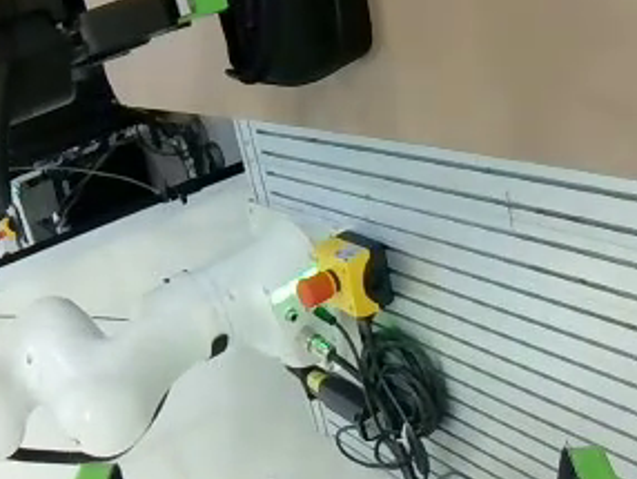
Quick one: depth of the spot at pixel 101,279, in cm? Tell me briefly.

The camera sees the spot at pixel 101,279 at a depth of 127.5 cm.

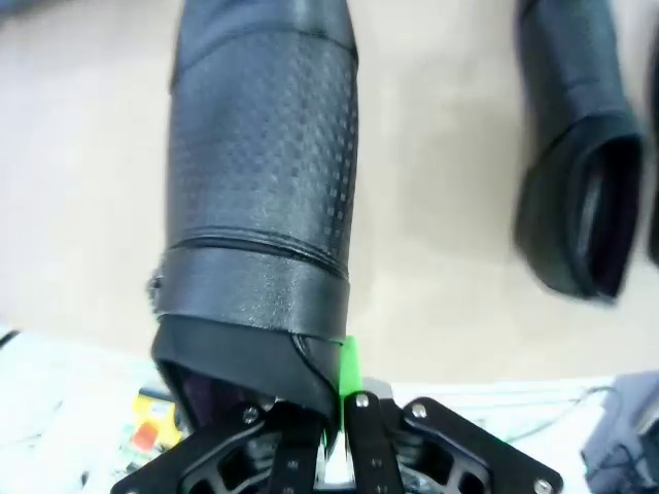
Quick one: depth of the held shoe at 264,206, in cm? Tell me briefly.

The camera sees the held shoe at 264,206 at a depth of 10.9 cm.

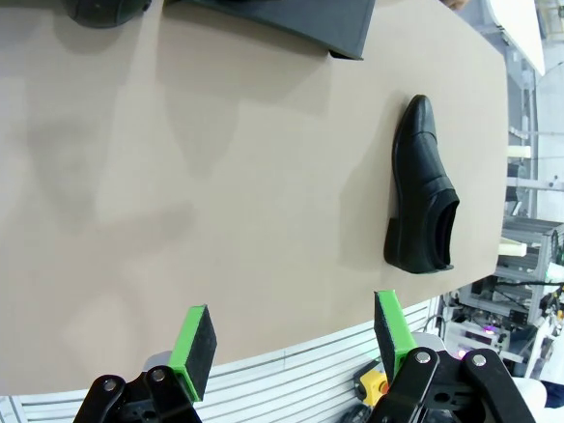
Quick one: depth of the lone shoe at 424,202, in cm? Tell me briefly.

The camera sees the lone shoe at 424,202 at a depth of 45.6 cm.

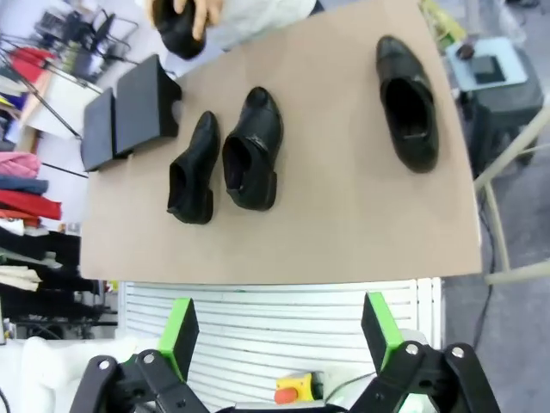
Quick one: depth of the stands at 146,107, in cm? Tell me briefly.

The camera sees the stands at 146,107 at a depth of 77.2 cm.

